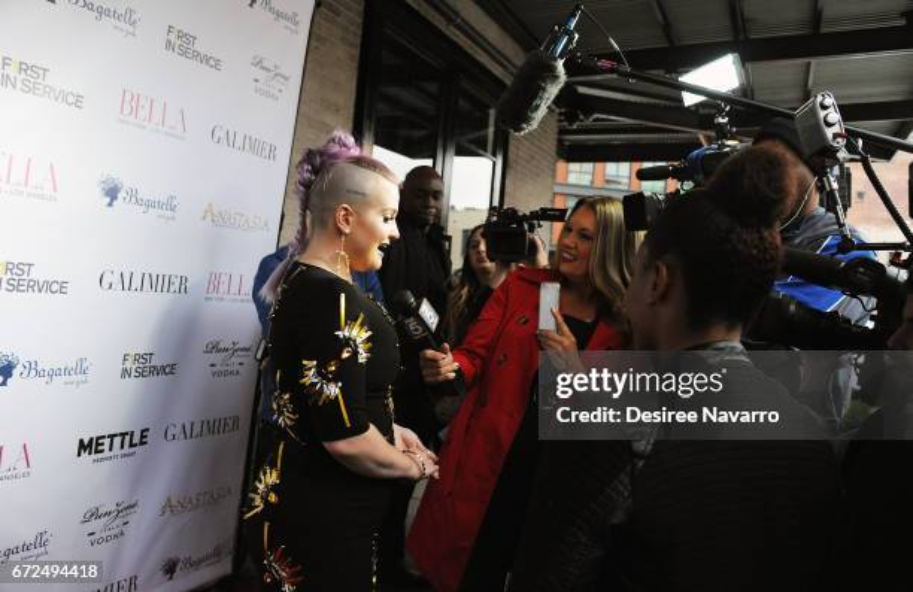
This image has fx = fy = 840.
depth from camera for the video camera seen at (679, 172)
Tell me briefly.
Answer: Approximately 2.01m.
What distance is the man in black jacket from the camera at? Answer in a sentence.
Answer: The depth is 3.16m.
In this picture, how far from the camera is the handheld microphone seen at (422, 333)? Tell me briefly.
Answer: Roughly 2.03m from the viewpoint.
